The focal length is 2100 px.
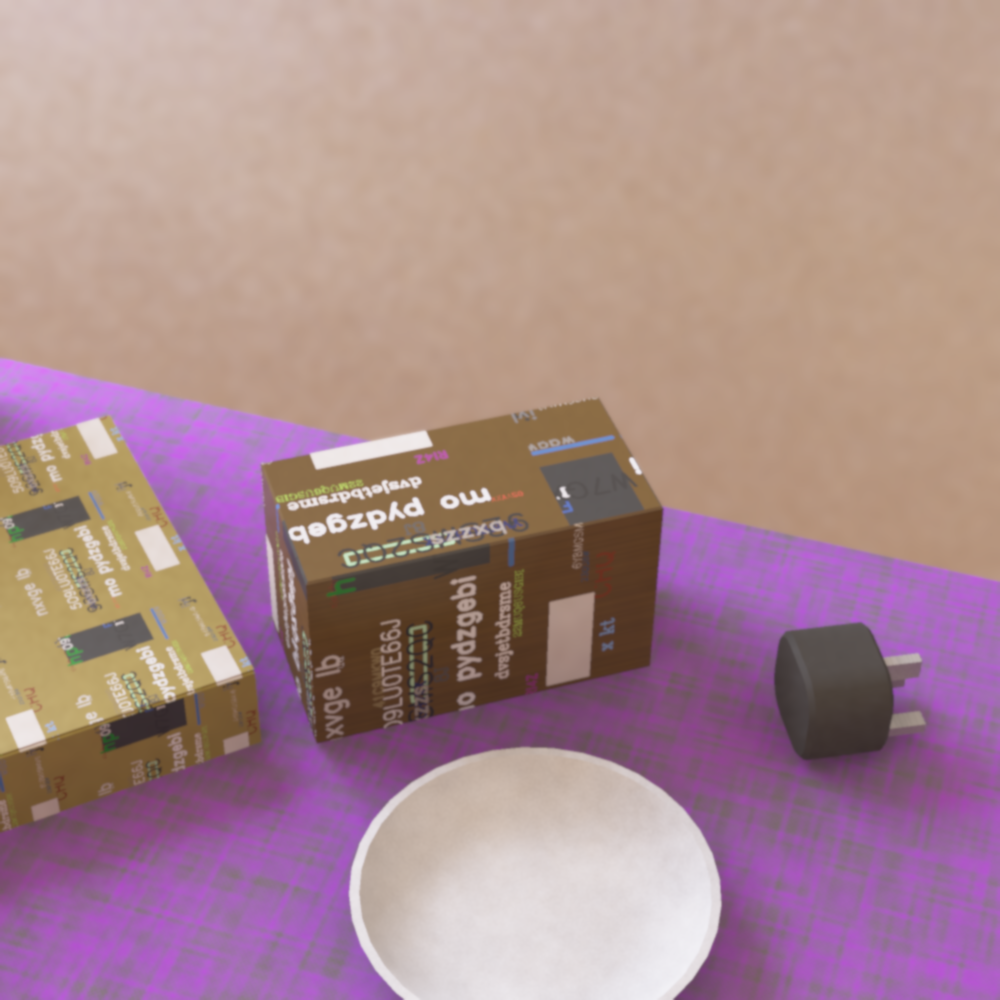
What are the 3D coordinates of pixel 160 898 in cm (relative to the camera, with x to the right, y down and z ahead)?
(-11.1, 13.0, 68.6)

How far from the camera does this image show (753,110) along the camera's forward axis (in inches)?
37.34

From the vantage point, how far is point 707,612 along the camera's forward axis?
79.0cm

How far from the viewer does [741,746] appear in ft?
2.43

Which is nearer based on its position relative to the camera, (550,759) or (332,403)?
(550,759)

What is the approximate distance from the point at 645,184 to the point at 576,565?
0.32 metres

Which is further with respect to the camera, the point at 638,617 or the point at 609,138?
the point at 609,138

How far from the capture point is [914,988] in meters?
0.66

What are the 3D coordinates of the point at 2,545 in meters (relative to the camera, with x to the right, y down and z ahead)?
(-0.180, 0.016, 0.760)

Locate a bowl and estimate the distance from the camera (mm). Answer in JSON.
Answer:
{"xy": [534, 883], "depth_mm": 688}

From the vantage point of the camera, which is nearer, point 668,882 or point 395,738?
point 668,882

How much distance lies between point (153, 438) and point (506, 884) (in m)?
0.27

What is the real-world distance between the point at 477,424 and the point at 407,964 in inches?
7.73

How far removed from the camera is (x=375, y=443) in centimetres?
73.9

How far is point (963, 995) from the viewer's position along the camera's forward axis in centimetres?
66.2

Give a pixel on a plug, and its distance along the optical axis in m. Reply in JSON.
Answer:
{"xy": [841, 691], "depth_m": 0.711}

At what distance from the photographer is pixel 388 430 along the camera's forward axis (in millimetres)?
1145

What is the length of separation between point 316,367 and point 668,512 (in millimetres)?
352

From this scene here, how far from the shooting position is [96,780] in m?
0.71
